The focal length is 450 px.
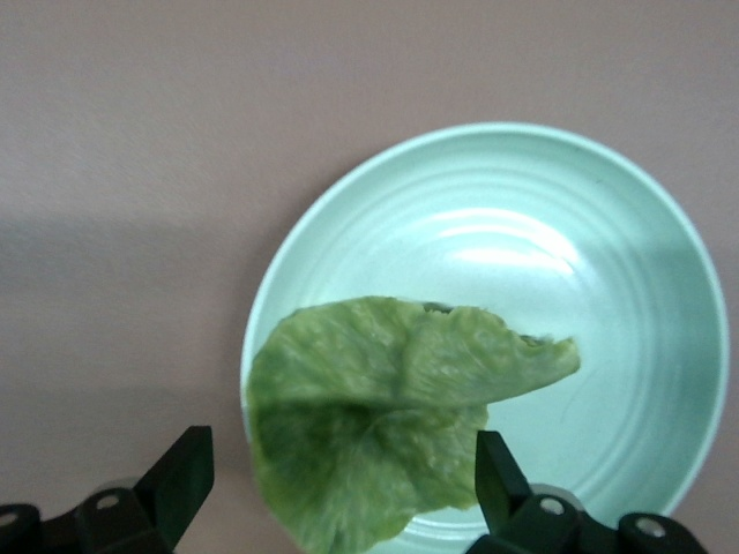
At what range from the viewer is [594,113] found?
0.678 ft

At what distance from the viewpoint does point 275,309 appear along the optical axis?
0.584ft

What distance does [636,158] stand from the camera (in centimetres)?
21.1

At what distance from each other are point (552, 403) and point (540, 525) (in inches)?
4.96

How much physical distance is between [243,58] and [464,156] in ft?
0.333

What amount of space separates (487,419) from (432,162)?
0.382 feet

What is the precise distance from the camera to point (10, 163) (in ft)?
0.590

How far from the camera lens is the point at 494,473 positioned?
0.124 meters

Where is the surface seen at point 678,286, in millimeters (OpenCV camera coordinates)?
(143, 2, 208)

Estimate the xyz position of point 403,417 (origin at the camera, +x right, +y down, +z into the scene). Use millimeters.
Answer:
(13, 57, 188)

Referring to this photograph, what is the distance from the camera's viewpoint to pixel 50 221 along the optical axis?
0.184 m

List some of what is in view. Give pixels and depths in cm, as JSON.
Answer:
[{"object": "lettuce", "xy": [381, 428], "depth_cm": 18.8}]

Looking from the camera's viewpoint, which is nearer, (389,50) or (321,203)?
(321,203)

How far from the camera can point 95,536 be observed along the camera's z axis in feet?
0.297

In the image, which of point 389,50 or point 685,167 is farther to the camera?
point 685,167

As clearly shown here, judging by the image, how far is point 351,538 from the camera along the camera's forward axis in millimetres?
180

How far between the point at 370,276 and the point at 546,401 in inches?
4.09
